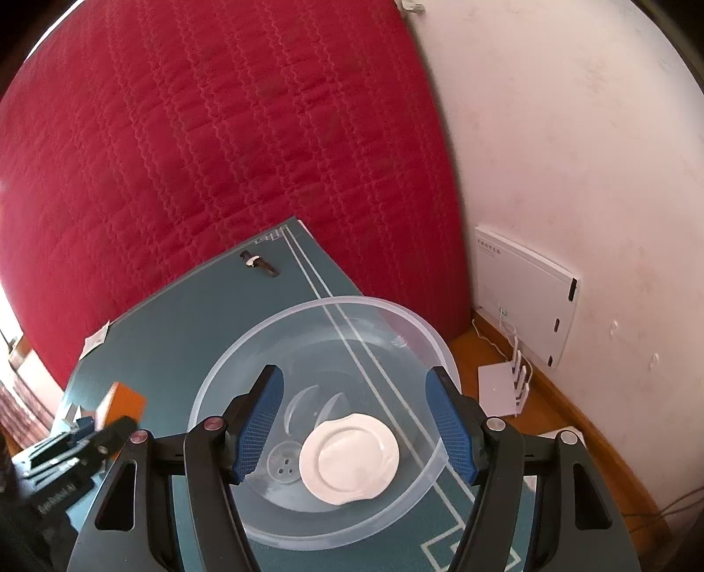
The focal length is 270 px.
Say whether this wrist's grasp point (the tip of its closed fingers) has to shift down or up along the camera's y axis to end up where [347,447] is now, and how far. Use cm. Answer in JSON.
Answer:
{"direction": "down", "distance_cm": 6.2}

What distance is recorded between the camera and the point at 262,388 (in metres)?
0.10

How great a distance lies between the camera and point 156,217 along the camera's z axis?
540 millimetres

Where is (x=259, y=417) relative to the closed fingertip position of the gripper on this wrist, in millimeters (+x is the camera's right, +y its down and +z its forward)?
(-34, 5, -44)

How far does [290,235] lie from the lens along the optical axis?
0.56 m

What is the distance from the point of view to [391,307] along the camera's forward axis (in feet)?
0.79

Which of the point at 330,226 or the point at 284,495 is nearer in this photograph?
the point at 284,495

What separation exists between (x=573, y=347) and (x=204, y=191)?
1047mm

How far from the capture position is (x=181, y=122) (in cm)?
45.5

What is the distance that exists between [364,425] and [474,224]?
0.82m

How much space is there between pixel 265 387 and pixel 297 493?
4.79 inches

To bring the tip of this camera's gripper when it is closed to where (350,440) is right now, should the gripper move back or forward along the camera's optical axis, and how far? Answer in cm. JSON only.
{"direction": "forward", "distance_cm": 3.6}

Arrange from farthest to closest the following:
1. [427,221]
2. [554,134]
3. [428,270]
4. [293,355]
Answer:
[428,270] → [427,221] → [554,134] → [293,355]

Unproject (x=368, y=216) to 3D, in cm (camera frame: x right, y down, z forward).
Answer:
(4.3, -22.4, 72.4)

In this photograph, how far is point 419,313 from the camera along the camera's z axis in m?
0.94

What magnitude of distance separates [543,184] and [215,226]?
2.627 feet

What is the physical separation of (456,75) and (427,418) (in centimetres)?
79.4

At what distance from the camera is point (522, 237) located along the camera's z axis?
62.5cm

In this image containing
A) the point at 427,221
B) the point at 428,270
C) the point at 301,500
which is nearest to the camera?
the point at 301,500

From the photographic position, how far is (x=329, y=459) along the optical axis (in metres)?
0.16

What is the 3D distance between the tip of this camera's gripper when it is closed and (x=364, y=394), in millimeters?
96

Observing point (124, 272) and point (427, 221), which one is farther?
point (427, 221)

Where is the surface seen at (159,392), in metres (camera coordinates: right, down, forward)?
(-0.263, 0.128, 0.286)

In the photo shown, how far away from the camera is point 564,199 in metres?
0.43

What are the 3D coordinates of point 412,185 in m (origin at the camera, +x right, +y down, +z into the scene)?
(0.172, -0.325, 0.722)

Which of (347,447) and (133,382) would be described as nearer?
(347,447)

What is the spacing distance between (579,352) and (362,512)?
2.399ft
